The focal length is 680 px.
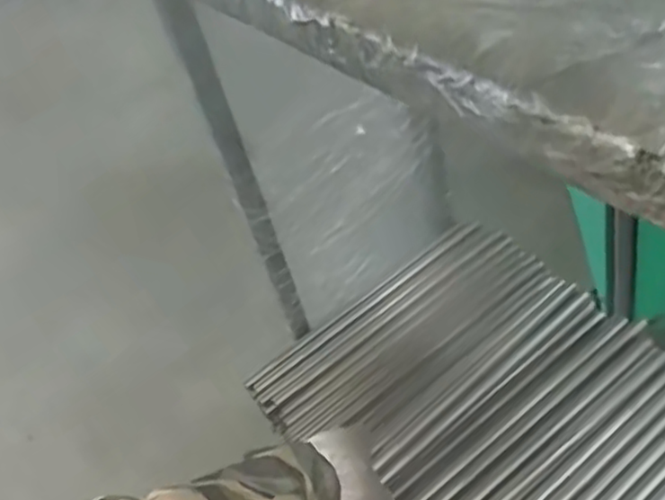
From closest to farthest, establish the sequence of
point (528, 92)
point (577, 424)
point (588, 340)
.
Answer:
point (528, 92)
point (577, 424)
point (588, 340)

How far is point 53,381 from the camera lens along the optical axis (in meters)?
1.471

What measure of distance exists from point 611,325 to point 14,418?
123.4 centimetres

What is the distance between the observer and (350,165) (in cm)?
74.3

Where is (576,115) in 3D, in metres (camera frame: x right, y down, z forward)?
(0.083, -0.045, 0.231)

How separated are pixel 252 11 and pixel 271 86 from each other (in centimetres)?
24.4

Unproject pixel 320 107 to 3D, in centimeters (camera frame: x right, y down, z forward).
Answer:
(-1.2, -14.4, 68.9)

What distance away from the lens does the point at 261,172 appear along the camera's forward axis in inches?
27.47

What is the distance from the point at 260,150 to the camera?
0.690m

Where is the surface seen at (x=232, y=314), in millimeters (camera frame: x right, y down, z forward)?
(-224, 144, 1526)

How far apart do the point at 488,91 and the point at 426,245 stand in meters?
0.602

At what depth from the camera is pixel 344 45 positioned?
1.101ft

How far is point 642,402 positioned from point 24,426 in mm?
1239

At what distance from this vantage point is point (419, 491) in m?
0.613

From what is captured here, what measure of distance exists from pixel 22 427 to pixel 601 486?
4.008ft

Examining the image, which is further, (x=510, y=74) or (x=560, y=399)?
(x=560, y=399)

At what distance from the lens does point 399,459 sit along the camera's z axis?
0.618 metres

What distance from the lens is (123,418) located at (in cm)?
142.7

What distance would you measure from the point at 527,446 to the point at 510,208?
0.757 meters

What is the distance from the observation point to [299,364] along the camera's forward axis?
784 millimetres

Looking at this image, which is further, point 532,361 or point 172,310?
point 172,310

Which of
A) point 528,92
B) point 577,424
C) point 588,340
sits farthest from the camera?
point 588,340

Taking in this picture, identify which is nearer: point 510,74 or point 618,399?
point 510,74
